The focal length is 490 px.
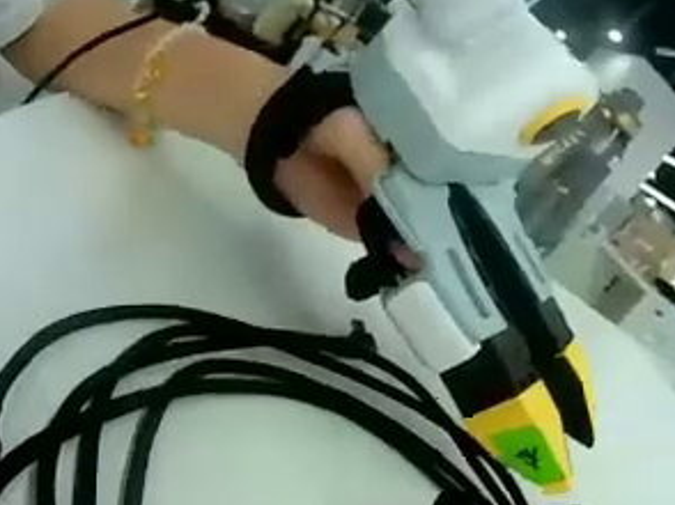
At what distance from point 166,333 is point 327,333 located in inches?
3.32

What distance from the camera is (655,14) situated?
11.307 feet

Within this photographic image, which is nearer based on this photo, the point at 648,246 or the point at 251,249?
the point at 251,249

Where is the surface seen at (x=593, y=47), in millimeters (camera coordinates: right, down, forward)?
(2633, -2395, 4521)

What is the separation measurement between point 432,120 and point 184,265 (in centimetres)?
11.8

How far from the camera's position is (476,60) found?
0.14m

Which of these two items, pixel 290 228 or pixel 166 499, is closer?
pixel 166 499

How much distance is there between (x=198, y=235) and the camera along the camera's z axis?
22.9 centimetres

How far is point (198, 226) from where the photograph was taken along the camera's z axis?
0.23 metres

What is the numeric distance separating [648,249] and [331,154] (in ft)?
14.70

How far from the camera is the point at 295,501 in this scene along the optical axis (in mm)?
129

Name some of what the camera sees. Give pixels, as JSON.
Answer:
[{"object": "black data cable", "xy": [118, 446]}]

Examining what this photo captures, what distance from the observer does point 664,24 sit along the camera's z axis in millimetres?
3437

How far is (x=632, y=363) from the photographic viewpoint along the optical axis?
21.43 inches

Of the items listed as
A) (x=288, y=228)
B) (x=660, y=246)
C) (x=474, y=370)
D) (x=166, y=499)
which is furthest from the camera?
(x=660, y=246)

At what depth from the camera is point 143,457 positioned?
0.11m

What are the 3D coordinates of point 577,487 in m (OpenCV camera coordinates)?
(0.120, 0.124, 0.209)

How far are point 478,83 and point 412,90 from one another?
0.02 m
